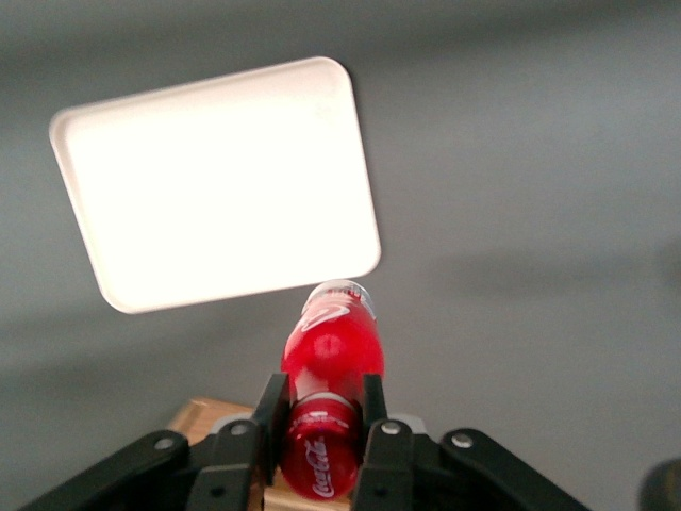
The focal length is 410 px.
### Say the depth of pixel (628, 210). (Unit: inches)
Approximately 19.9 inches.

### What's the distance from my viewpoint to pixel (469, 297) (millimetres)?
541 millimetres.

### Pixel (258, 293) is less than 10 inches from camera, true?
No

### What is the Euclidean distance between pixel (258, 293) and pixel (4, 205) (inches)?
~13.9 inches

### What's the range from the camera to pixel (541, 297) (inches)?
21.1 inches or so.

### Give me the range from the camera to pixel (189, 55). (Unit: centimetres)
Estimated at 48.3 centimetres.

